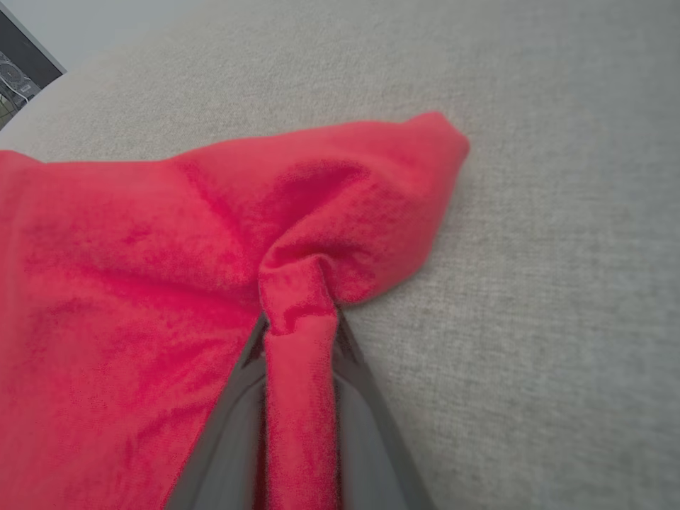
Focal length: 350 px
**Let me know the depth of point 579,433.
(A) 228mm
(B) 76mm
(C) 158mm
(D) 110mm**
B

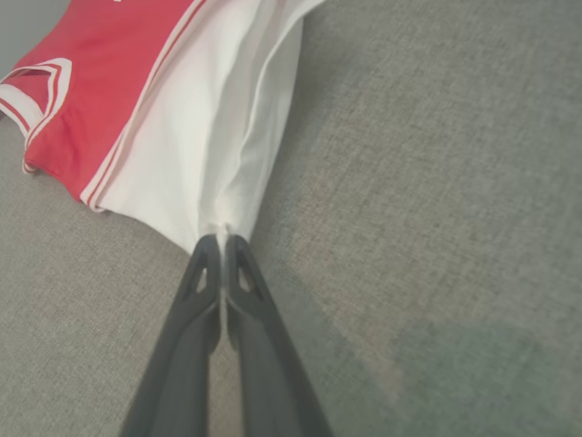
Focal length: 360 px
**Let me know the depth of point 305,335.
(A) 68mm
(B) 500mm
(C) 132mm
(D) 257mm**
C

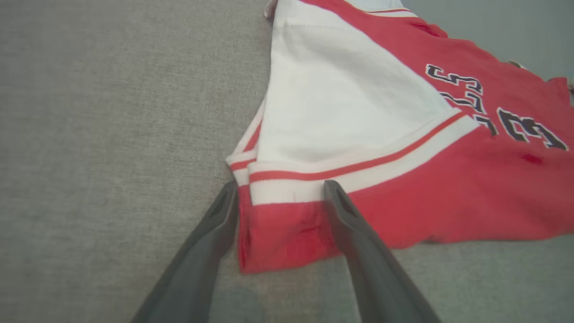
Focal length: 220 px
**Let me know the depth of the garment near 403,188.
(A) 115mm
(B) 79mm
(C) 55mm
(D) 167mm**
A

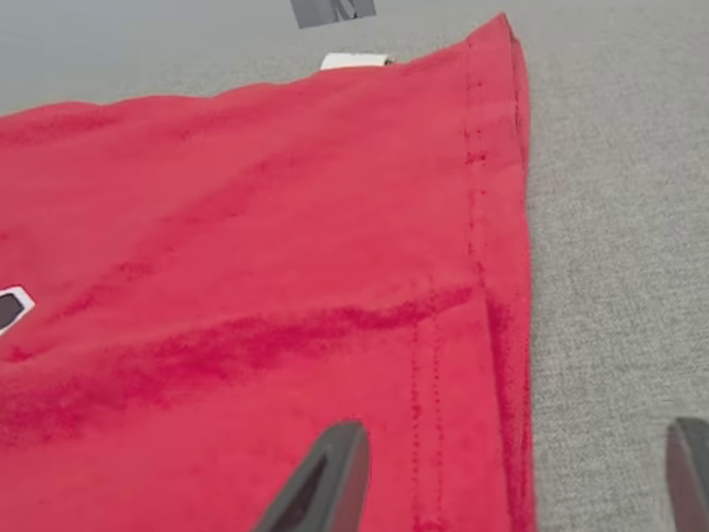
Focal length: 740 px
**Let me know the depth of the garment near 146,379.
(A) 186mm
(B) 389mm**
A

